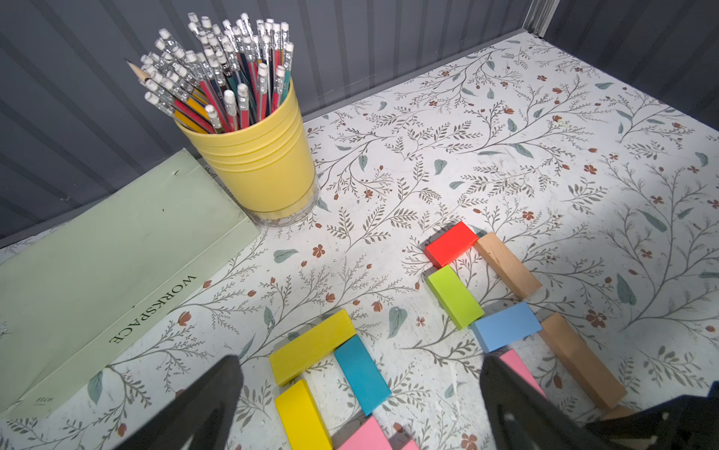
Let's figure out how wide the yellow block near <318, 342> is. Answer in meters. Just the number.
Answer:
0.030
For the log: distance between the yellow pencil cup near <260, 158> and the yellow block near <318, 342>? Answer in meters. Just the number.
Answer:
0.183
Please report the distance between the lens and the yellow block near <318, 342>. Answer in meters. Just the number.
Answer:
0.261
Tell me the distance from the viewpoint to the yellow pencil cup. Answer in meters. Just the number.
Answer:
0.243
